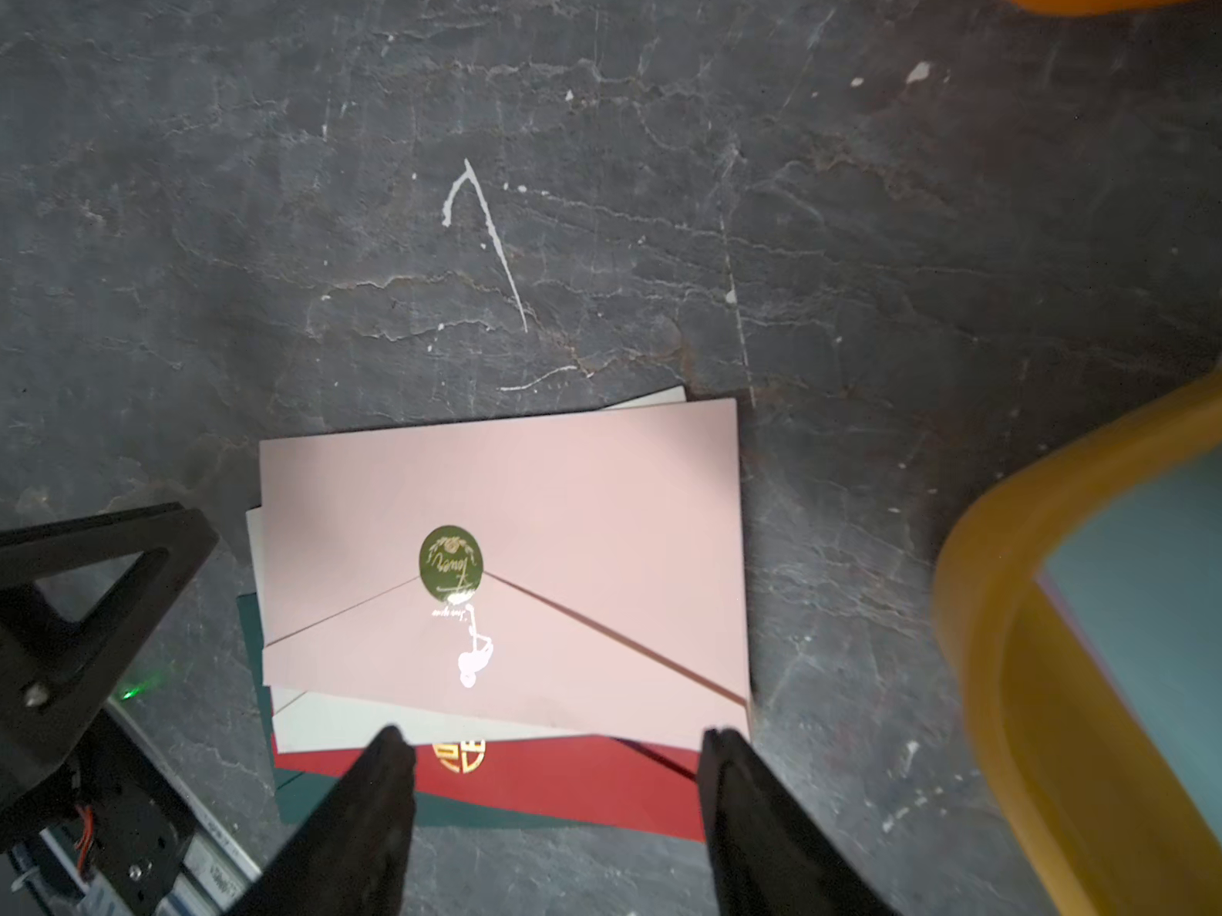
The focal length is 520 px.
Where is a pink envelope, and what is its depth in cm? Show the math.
Location: (533, 486)
Endpoints: (493, 421), (509, 720)
Apparent size = √((509 - 493)² + (720 - 421)²) = 299 px
Actual size ≈ 11.3 cm
Distance = focal length × actual size / apparent size = 520 × 11.3 / 299 = 19.7 cm
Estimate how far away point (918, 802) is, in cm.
16.3
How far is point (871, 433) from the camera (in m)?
0.161
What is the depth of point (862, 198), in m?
0.158
